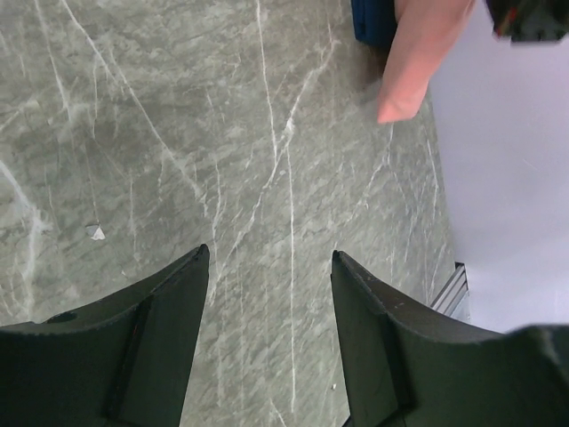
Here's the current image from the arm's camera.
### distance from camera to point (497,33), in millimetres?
Point (497,33) sits about 264 millimetres away.

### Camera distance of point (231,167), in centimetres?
Its depth is about 35.3 centimetres.

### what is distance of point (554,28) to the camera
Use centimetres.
Its depth is about 25.5 centimetres.

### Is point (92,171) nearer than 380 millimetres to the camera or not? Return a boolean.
True

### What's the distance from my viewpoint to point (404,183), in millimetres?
590 millimetres.

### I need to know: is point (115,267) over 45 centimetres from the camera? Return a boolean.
False

